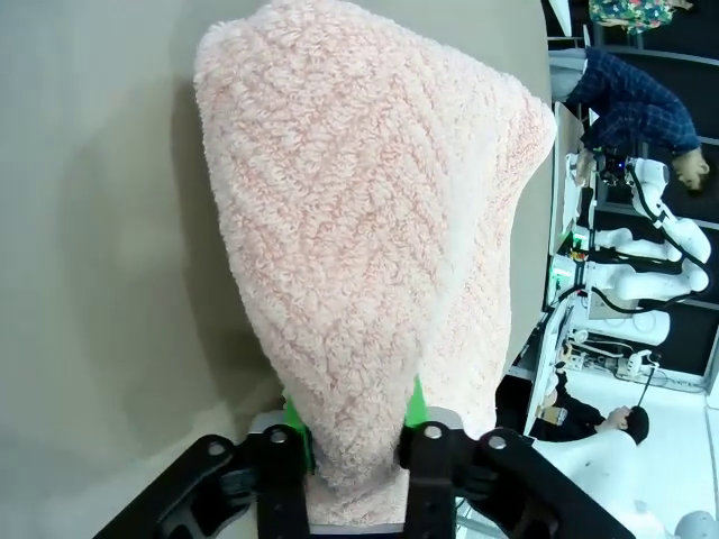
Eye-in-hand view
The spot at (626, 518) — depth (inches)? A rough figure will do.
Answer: 18
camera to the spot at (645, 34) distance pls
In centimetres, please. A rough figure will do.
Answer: 264
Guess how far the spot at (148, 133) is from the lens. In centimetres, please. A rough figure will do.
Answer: 10
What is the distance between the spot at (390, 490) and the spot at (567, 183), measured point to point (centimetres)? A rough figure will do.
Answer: 170
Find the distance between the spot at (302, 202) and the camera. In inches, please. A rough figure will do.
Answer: 4
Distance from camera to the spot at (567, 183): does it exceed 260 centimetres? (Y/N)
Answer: N
